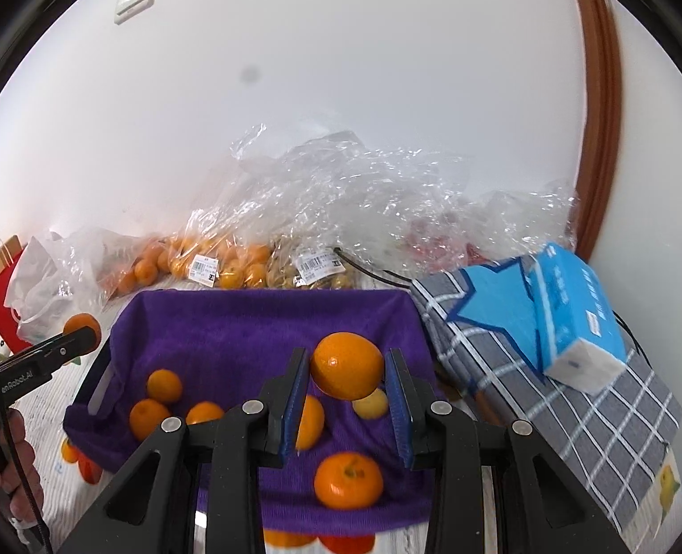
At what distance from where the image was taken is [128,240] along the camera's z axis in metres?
0.322

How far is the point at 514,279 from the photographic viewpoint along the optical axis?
10.77 inches

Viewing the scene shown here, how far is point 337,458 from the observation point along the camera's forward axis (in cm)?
14.3

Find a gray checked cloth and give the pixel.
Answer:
[609, 428]

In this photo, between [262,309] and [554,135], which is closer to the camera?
[262,309]

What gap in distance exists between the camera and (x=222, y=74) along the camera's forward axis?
286 mm

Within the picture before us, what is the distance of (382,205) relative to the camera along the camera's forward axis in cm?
36.4

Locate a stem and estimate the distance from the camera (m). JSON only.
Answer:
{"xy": [350, 470], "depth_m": 0.133}

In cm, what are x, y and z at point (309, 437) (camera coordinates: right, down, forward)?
(-2.3, 11.1, 16.7)

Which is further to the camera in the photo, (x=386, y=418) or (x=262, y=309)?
(x=262, y=309)

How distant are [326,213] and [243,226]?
12.0cm

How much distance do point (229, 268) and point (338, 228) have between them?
0.150 meters

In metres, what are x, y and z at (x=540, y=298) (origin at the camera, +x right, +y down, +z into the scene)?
(0.216, 0.021, 0.240)

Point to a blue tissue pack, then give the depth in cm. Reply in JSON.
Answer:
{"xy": [574, 313], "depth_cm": 16.9}

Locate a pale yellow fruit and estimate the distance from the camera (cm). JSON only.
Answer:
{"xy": [371, 404], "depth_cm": 18.7}

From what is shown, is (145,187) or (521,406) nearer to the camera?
(521,406)

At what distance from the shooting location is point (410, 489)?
0.137 metres

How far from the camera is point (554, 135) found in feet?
1.035

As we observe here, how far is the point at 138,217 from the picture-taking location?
0.402 meters

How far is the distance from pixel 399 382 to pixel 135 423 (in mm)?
215

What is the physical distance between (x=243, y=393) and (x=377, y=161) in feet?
0.976

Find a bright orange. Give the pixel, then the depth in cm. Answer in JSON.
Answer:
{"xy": [347, 366], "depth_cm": 11.0}
